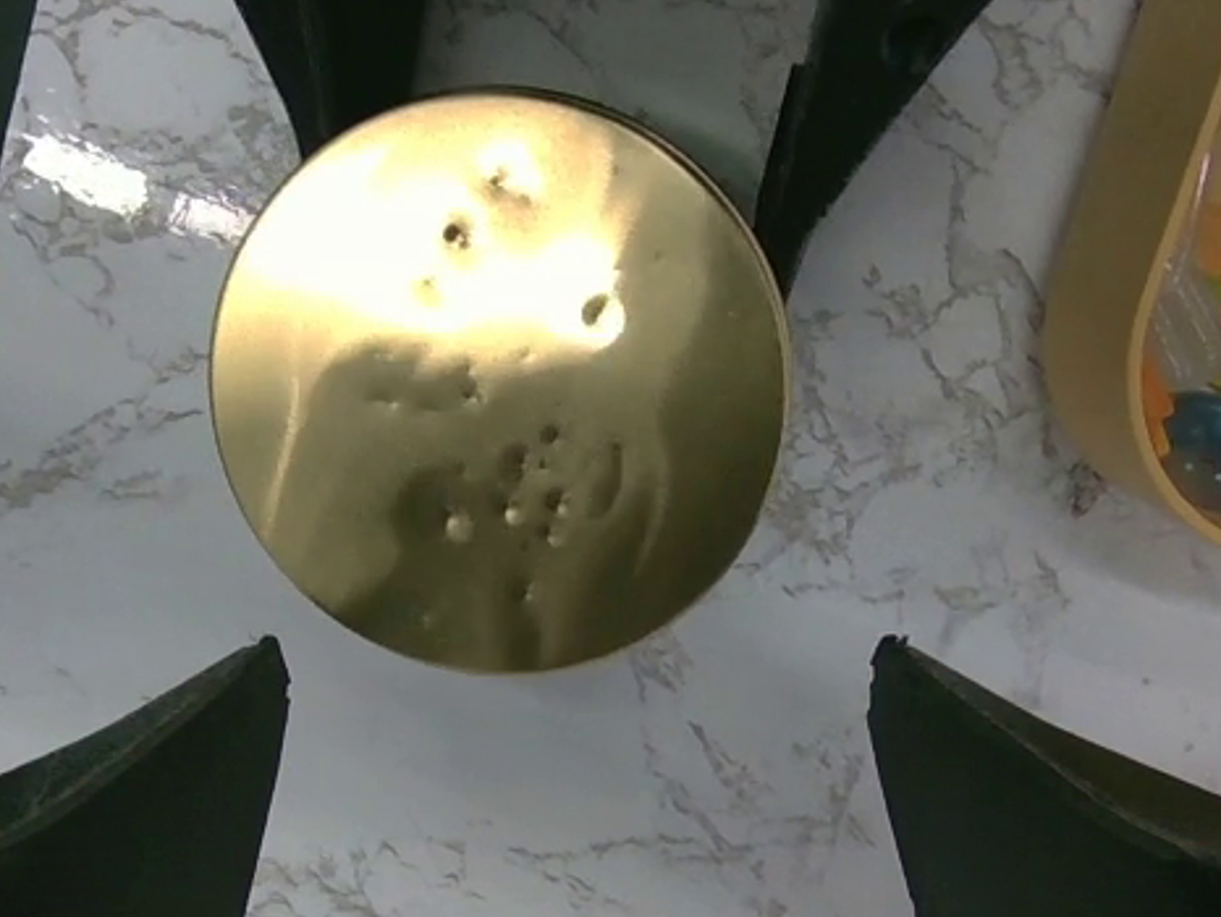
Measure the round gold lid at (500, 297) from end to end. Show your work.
Actual size ≈ 7.9 cm
Edges: (500, 93), (500, 669)
Size in pixels = 669 - 93 = 576 px
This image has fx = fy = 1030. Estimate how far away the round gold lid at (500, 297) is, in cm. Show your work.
Distance = focal length * actual size / size in pixels = 1030 * 7.9 / 576 = 14.1 cm
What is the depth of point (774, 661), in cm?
22.9
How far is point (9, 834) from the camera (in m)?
0.09
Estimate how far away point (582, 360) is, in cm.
13.8
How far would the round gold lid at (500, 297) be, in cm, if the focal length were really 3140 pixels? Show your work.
Distance = focal length * actual size / size in pixels = 3140 * 7.9 / 576 = 43.1 cm
